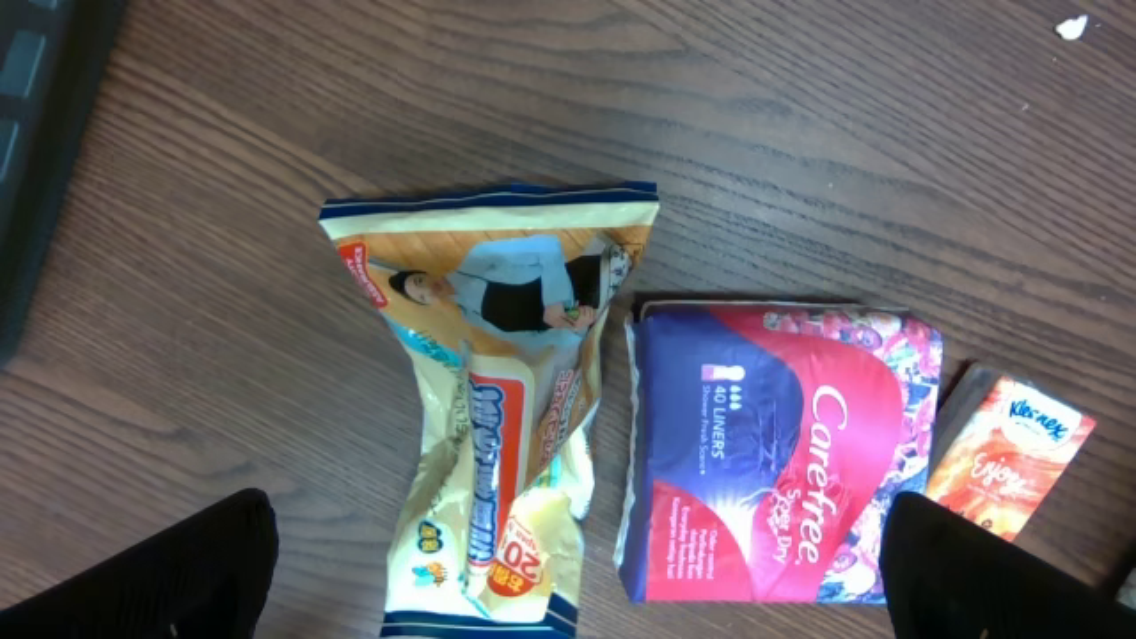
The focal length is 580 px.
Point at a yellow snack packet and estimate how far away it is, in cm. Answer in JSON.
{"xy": [497, 409], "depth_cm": 20.9}
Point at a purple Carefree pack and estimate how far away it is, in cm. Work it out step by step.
Position in the image: (780, 451)
Edges: (771, 600), (786, 300)
Size in pixels = √((786 - 771)² + (600 - 300)²) = 300 px
Real size ≈ 12.9 cm
Depth = focal length × real size / size in pixels = 580 × 12.9 / 300 = 24.9 cm
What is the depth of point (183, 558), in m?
0.070
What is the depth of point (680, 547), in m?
0.242
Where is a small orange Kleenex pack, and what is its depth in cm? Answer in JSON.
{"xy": [1012, 451], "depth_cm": 26.2}
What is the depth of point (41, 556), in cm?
31.9
